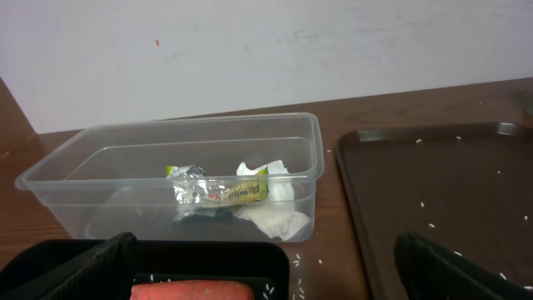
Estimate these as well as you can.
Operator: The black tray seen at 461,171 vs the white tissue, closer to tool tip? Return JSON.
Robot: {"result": "white tissue"}
